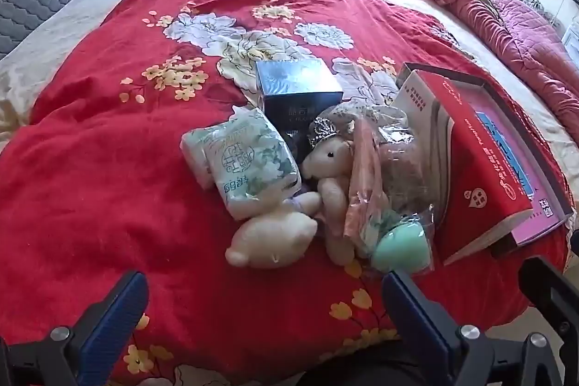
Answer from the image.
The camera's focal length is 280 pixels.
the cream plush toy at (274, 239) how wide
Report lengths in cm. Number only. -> 3.6
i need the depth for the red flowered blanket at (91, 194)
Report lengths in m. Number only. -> 0.226
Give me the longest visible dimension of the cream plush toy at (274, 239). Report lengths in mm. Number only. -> 62
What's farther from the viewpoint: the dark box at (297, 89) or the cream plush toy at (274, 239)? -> dark box
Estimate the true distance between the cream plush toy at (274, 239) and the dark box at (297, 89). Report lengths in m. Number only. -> 0.143
